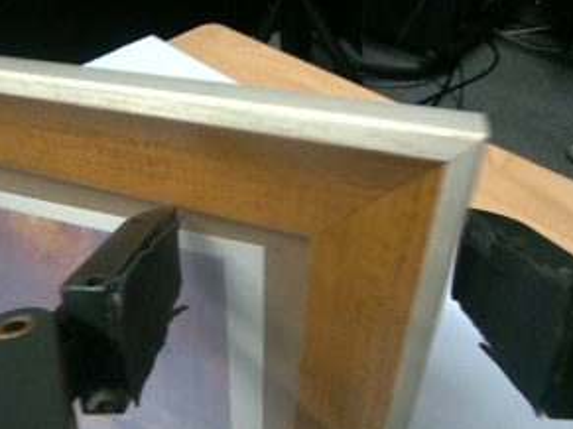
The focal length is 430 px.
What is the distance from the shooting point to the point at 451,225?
7.4 centimetres

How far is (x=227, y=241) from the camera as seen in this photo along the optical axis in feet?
0.31

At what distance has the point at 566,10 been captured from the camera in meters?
1.38

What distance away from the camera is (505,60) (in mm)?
1565

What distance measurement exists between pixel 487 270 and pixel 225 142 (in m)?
0.06

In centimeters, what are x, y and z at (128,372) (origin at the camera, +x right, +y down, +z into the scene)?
(-2.6, 2.7, 7.1)

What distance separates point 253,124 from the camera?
0.08 m

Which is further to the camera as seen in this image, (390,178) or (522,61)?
(522,61)

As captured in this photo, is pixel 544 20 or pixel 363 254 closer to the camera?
pixel 363 254

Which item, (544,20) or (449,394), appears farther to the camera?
(544,20)

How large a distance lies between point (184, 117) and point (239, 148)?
1.3 cm

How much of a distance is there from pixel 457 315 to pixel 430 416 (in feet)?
0.20

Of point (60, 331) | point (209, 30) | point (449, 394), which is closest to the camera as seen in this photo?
point (60, 331)

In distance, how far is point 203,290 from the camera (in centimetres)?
10.9

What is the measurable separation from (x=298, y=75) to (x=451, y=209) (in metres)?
0.44

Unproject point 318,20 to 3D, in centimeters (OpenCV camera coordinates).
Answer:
(10.5, -65.0, 143.5)

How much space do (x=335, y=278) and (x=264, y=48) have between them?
500mm

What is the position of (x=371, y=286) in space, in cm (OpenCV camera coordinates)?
(1.7, 1.4, 8.5)

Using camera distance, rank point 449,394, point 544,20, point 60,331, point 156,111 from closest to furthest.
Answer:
point 60,331, point 156,111, point 449,394, point 544,20

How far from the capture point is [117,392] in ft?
0.23

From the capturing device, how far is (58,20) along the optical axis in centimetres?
95.1

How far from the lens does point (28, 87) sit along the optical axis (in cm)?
9.5

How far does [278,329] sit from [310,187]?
3.8 cm
